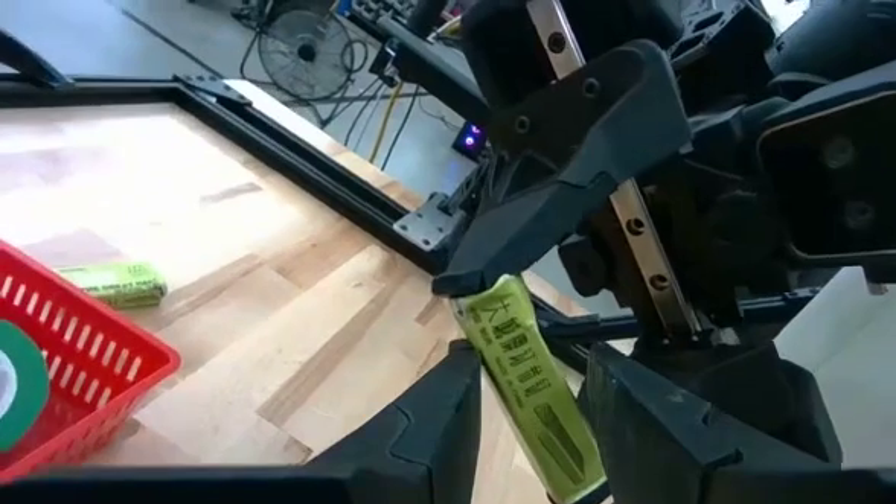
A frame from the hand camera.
in-plane offset from the gripper axis to the green tape roll at [25, 389] (millimetres; count left and up as positive):
[188, -47]
fingers to the green tape roll at [25, 389] forward along the gripper's pointing direction (millimetres):
63
